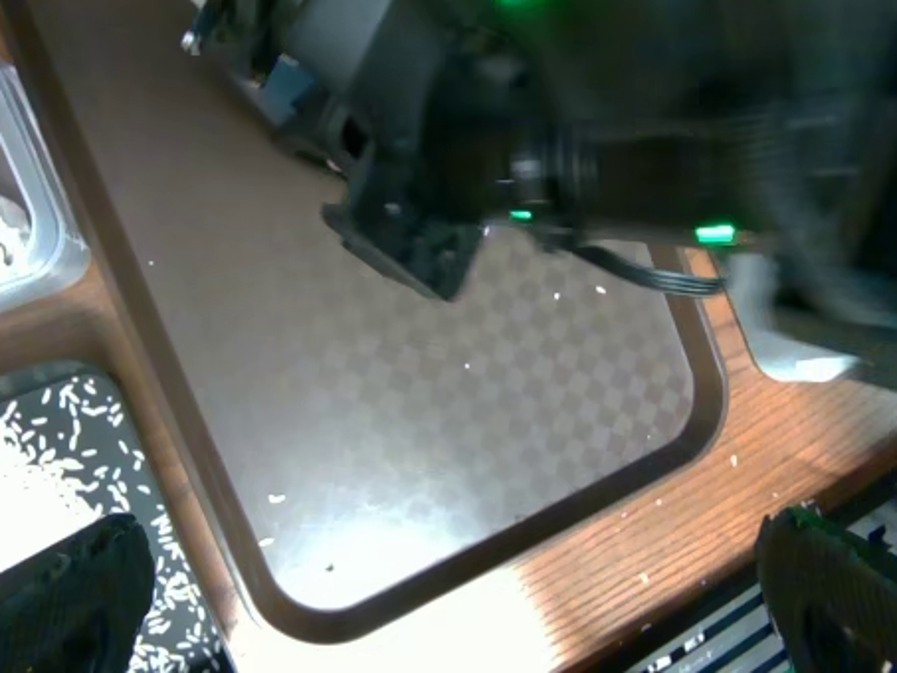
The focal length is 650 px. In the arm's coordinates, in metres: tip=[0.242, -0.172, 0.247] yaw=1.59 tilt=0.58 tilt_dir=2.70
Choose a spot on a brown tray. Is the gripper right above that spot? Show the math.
Brown tray: at (412, 428)
Going straight down, the gripper lands at: (311, 407)
Error right in the image ≈ 0.055 m
Error up in the image ≈ -0.012 m
Image right, in the arm's axes = (cos(yaw), sin(yaw)) = (cos(1.59), sin(1.59)) = (-0.019, 1.000)
Image up, in the arm's axes = (-sin(yaw), cos(yaw)) = (-1.000, -0.019)
Move = error right * image right + error up * image up = 0.055 * (-0.019, 1.000) + (-0.012) * (-1.000, -0.019) = (0.011, 0.055) m
Target = tip + move = (0.242, -0.172) + (0.011, 0.055) = (0.253, -0.117) m
Distance to move = sqrt(0.011^2 + 0.055^2) = 0.056 m
Lined up (within 0.02 m)? 0.056 >= 0.02, so no
